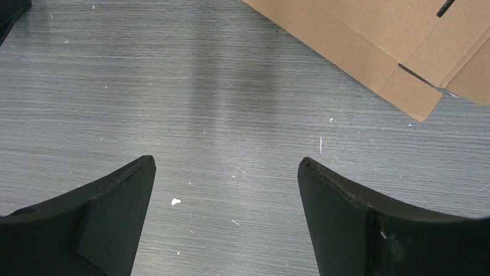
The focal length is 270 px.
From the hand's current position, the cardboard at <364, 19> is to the right.
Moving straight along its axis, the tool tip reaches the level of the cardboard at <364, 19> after 11.0cm.
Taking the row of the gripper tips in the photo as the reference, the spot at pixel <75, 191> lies below it.
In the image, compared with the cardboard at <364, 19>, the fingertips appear lower.
